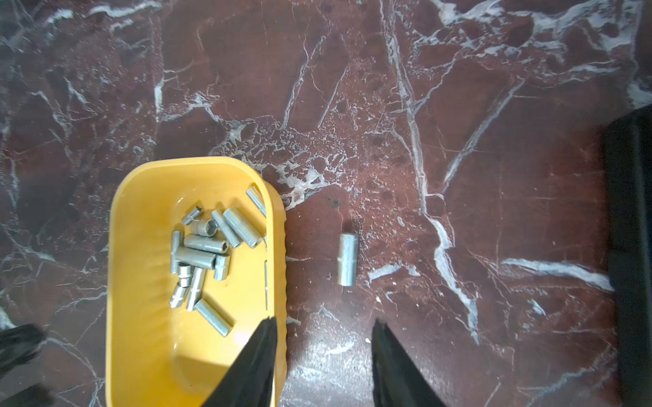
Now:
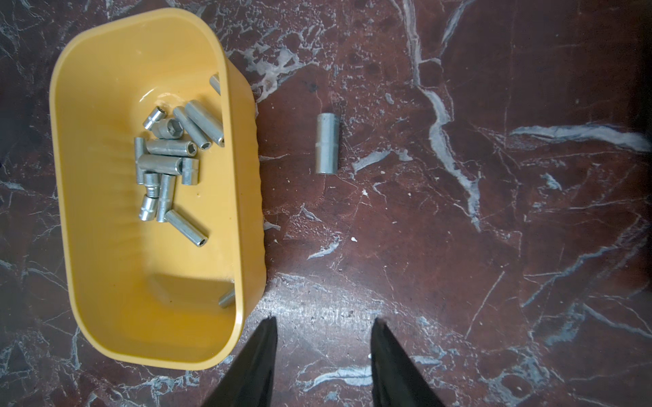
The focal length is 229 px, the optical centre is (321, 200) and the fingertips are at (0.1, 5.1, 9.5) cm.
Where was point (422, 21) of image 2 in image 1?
[428, 163]
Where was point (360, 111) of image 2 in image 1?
[375, 229]
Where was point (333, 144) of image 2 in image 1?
[352, 261]
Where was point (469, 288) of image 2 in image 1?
[470, 395]
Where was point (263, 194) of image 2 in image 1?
[287, 292]
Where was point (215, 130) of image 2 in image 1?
[249, 236]
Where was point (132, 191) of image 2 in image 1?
[165, 278]
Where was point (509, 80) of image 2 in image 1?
[499, 219]
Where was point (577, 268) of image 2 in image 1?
[561, 385]
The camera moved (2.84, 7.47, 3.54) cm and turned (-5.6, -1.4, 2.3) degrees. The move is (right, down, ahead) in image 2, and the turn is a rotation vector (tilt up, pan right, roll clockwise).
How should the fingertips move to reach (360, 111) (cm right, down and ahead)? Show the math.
In image 1: (375, 229)
Lens distortion: small, but non-square pixels can throw off triangulation
Estimated depth ~ 20.0 cm
Right of the camera ~ 3.4 cm
Down from the camera ~ -7.2 cm
Offset = (right, down, depth) - fingertips = (3.4, -7.2, 20.0) - (0.1, 5.1, 9.5) = (3.3, -12.3, 10.5) cm
Would closing now pinch that exact spot? no
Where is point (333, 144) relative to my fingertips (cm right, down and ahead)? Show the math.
In image 1: (352, 261)
Lens distortion: small, but non-square pixels can throw off triangulation
Estimated depth ~ 19.0 cm
Right of the camera ~ 1.1 cm
Down from the camera ~ -4.3 cm
Offset = (right, down, depth) - fingertips = (1.1, -4.3, 19.0) - (0.1, 5.1, 9.5) = (1.0, -9.4, 9.5) cm
Would closing now pinch that exact spot? no
